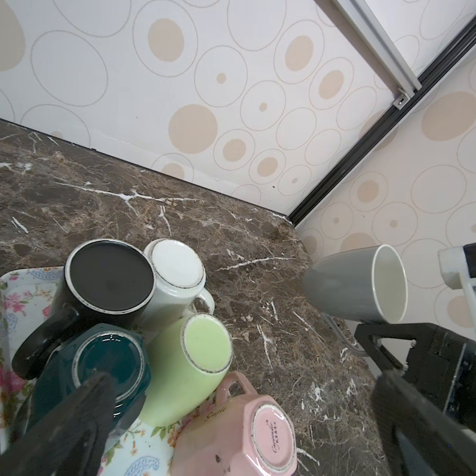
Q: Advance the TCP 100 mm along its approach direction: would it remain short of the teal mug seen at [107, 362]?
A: no
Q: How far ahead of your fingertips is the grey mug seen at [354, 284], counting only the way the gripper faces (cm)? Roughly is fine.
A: 17
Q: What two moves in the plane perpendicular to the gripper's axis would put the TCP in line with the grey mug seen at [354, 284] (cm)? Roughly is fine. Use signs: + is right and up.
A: [12, -8]
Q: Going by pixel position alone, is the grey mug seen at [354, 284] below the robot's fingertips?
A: no
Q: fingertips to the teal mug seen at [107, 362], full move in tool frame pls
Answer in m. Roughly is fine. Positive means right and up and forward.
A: [-0.09, -0.07, 0.07]
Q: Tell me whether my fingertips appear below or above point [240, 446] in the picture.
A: above
